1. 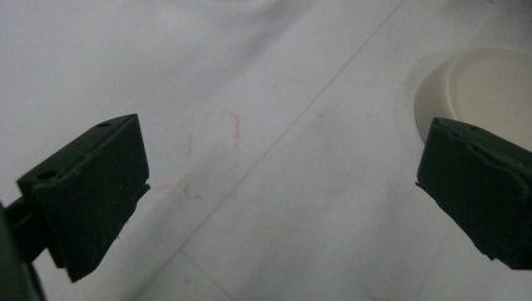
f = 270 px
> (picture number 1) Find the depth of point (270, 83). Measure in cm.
Approximately 14.8 cm.
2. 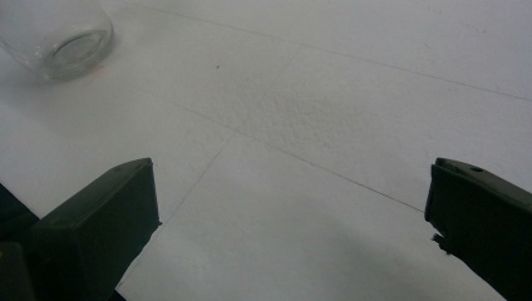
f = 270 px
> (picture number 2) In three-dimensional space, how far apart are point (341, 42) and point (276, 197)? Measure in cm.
Approximately 13.6 cm.
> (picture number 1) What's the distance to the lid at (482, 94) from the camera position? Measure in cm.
Approximately 14.4 cm.
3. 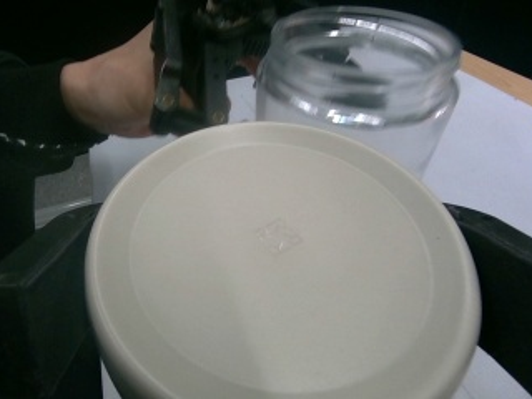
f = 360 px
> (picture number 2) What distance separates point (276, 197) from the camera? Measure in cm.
Approximately 15.4 cm.
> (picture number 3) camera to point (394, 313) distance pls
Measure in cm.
Approximately 6.8 cm.
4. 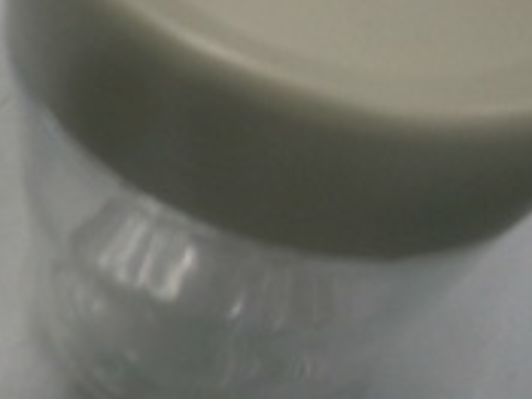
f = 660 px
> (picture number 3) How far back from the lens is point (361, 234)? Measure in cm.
Approximately 7.8 cm.
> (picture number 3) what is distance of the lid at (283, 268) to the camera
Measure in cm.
Approximately 7.2 cm.
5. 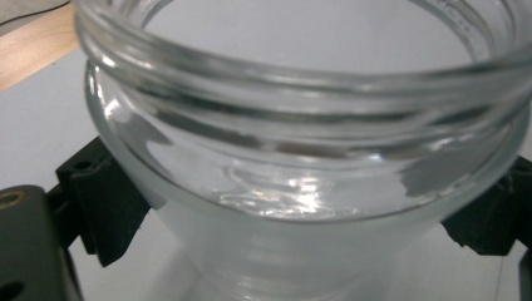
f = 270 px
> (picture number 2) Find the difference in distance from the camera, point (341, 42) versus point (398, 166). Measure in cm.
Approximately 5.8 cm.
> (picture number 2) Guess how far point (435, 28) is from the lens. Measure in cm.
Approximately 20.6 cm.
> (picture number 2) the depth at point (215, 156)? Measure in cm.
Approximately 17.4 cm.
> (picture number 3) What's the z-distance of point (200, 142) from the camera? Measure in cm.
Approximately 8.9 cm.
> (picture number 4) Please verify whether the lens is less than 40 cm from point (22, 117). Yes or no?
Yes.
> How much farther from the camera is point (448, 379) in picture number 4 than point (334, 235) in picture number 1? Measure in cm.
5.1 cm.
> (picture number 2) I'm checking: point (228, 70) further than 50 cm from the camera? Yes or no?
No.
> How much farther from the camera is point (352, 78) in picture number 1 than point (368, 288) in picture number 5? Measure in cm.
4.8 cm.
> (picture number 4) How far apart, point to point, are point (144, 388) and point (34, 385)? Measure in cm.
Approximately 2.5 cm.
